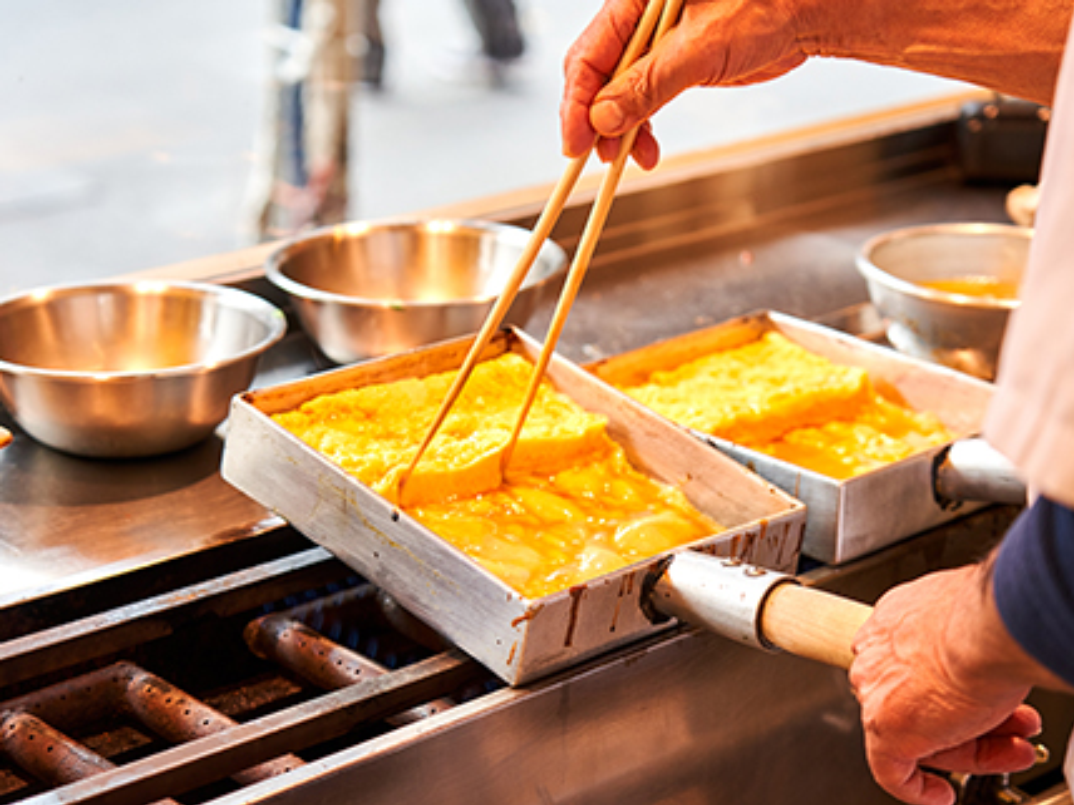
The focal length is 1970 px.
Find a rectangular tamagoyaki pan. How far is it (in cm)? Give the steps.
Location: (452, 570)
Opposite edges: (222, 470), (799, 555)
Span in the image = sqrt((799 - 222)**2 + (555 - 470)**2) = 583 px
Actual span ~ 26.5 cm
Distance = focal length * actual span / span in the image = 1970 * 26.5 / 583 = 89.5 cm
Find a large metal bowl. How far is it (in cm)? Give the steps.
Location: (407, 282)
Opposite edges: (274, 284), (565, 267)
Span in the image = sqrt((565 - 274)**2 + (284 - 267)**2) = 291 px
Actual span ~ 17.8 cm
Distance = focal length * actual span / span in the image = 1970 * 17.8 / 291 = 120.5 cm
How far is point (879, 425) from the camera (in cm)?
107.1
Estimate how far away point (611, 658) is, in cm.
87.6
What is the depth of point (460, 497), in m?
0.94
